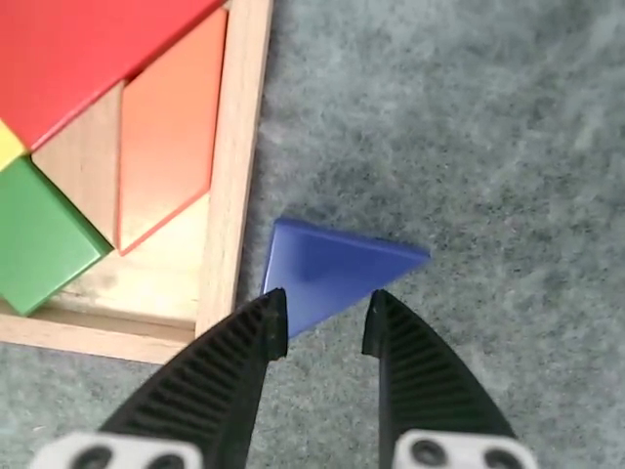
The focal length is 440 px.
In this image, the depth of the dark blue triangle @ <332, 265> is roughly 5.3 inches.
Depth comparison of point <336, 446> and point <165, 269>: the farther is point <336, 446>.
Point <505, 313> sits 5.8 inches from the camera.
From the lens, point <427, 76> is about 4.9 inches away.
